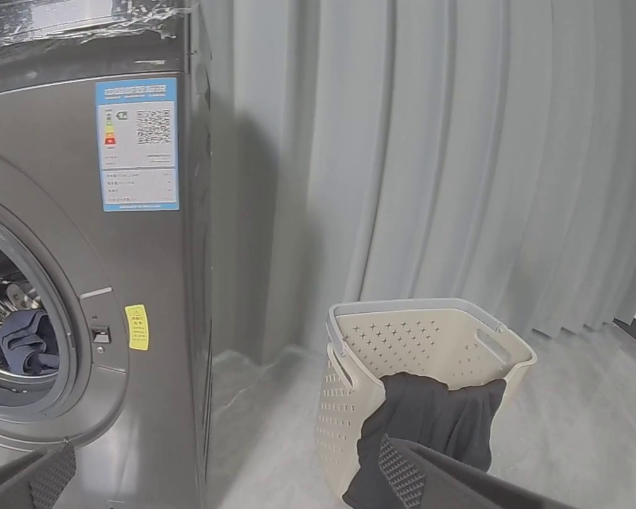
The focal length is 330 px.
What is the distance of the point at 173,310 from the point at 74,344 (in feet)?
0.420

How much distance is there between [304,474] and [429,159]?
82.8 cm

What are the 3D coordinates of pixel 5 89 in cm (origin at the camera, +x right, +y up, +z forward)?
(-24.6, 15.0, 17.7)

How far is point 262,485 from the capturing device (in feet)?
1.943

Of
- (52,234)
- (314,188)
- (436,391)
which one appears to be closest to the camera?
(52,234)

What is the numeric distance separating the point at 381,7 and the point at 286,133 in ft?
1.283

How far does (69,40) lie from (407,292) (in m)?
0.972

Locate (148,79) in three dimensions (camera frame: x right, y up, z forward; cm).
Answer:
(-12.3, 14.1, 21.6)

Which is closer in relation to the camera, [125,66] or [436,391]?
[125,66]

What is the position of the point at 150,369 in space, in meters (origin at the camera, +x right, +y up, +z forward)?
(-0.175, -0.124, 0.307)

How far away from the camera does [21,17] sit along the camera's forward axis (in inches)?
6.25

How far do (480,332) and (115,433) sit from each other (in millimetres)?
747

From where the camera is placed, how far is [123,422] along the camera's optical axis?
1.070 feet

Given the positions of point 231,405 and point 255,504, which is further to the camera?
point 231,405

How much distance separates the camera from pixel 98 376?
0.989 ft

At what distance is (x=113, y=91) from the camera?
0.690ft

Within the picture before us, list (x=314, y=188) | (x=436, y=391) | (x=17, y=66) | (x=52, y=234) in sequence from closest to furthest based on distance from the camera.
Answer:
(x=17, y=66)
(x=52, y=234)
(x=436, y=391)
(x=314, y=188)

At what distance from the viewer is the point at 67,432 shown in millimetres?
320

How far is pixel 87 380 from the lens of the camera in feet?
0.986

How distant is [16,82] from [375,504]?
0.676 metres

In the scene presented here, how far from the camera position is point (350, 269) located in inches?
36.55

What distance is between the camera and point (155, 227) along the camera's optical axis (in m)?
0.258

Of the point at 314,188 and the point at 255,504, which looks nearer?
the point at 255,504
